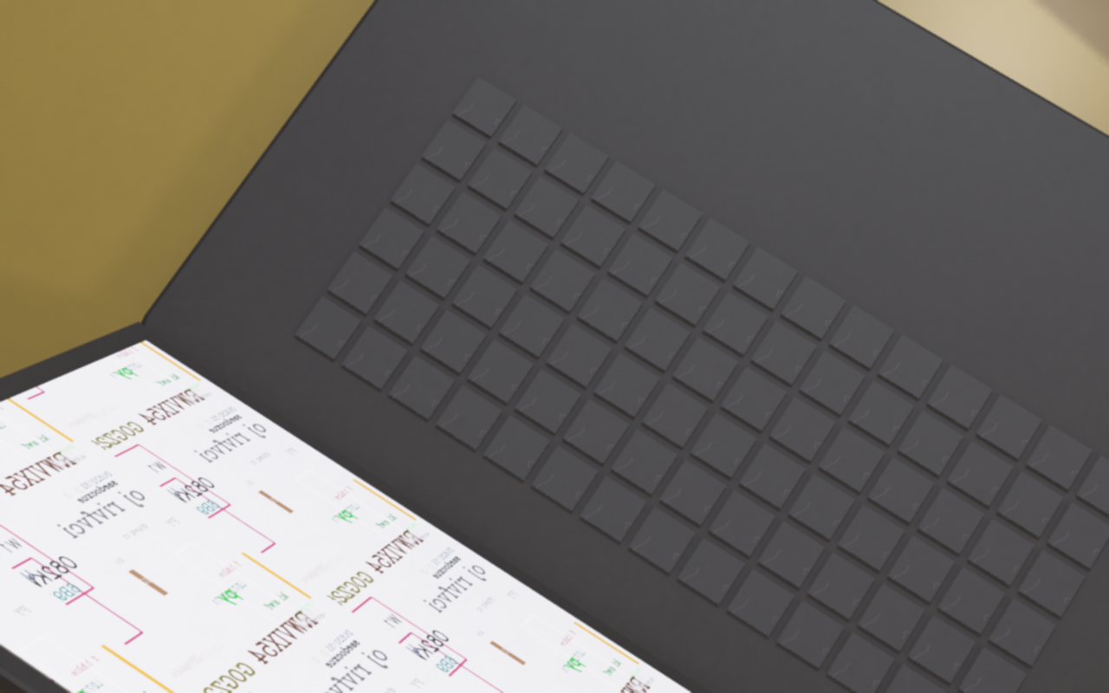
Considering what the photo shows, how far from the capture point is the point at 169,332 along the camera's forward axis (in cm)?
80.4

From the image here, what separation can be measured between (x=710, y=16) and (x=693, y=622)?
21.4 cm

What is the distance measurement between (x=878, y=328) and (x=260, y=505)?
21.8 centimetres

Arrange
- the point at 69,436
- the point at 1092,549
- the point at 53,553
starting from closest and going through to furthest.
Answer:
the point at 53,553, the point at 69,436, the point at 1092,549

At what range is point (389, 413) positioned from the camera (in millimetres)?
795

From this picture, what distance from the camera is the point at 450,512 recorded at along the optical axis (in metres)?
0.79

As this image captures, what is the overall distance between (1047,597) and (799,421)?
98 mm

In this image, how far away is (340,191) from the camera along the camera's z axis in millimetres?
817

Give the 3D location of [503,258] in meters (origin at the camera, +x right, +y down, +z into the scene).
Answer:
(-0.017, -0.030, 0.809)

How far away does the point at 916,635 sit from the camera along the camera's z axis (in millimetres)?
773

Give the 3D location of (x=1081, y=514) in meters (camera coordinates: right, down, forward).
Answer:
(0.173, 0.055, 0.783)

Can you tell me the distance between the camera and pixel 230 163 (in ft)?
2.73

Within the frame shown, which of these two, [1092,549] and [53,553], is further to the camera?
[1092,549]

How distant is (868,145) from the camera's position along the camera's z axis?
82.0cm

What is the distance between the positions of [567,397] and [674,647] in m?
0.09

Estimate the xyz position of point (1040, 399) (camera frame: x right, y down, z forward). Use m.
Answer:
(0.162, 0.018, 0.795)

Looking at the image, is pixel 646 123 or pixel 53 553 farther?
pixel 646 123

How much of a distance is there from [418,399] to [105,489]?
137 millimetres

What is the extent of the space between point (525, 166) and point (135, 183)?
137 mm

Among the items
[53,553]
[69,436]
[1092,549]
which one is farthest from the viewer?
[1092,549]

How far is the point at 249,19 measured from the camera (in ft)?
2.78

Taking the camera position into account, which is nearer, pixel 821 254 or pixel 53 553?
pixel 53 553

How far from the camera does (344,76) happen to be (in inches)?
32.63
